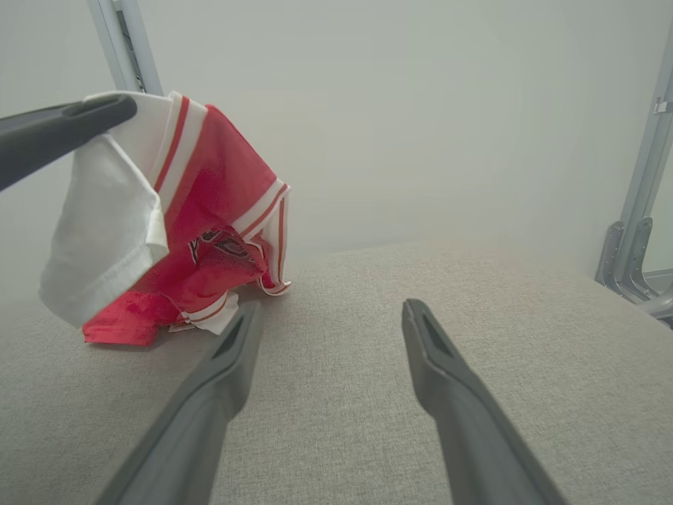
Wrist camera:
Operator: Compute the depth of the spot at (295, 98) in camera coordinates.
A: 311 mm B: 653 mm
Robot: B
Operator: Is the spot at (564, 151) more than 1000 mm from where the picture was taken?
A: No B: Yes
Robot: A
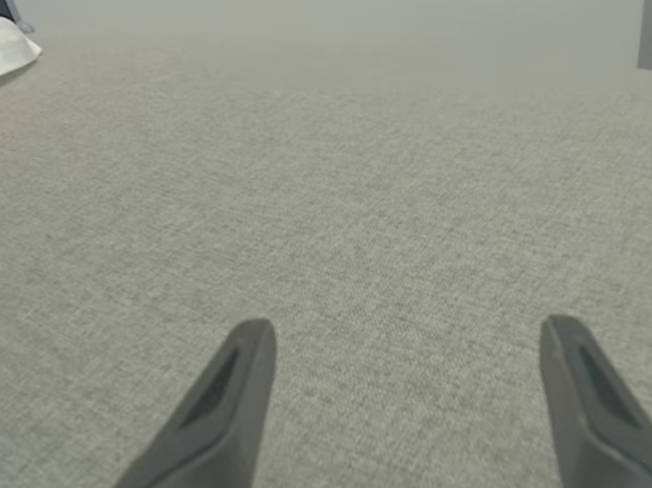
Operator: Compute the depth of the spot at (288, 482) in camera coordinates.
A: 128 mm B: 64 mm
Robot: A
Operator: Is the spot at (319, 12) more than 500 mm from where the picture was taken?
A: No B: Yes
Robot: B
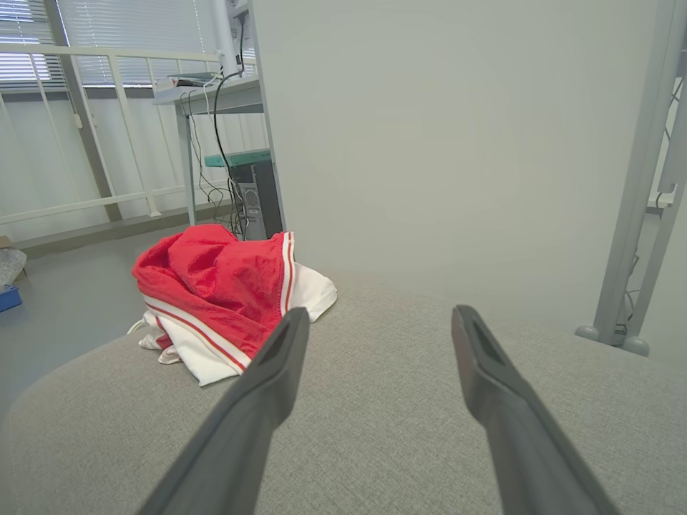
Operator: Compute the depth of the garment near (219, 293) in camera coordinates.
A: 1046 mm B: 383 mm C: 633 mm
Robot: B
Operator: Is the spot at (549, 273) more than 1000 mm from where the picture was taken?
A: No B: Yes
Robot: A
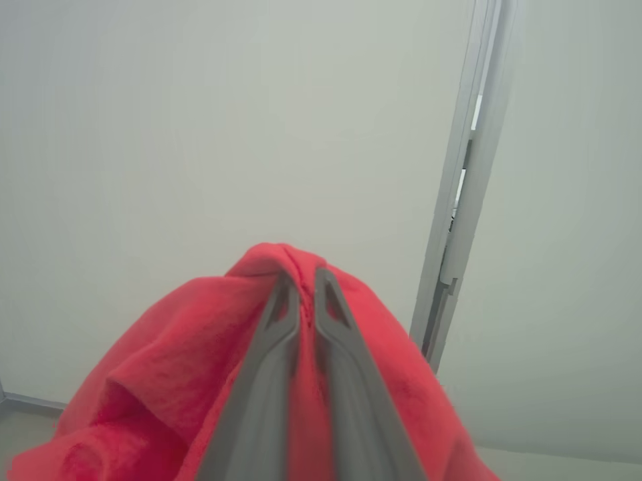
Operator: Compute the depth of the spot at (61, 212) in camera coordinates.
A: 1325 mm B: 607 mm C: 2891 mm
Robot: B
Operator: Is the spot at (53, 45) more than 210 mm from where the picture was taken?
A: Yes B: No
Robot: A
